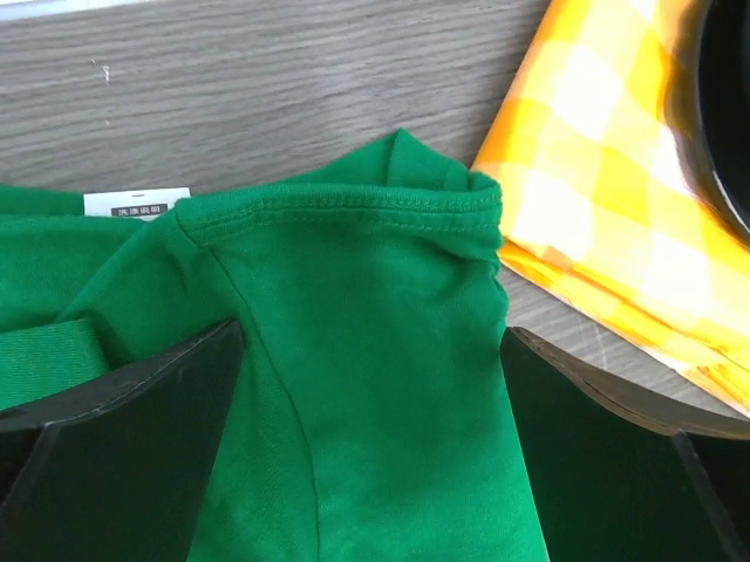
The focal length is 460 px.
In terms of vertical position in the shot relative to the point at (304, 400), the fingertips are further up.
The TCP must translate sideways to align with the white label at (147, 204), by 7 centimeters left.
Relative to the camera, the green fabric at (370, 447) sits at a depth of 15 centimeters.
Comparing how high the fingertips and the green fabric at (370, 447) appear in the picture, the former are higher.
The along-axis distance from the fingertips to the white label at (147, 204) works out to 3 centimeters.
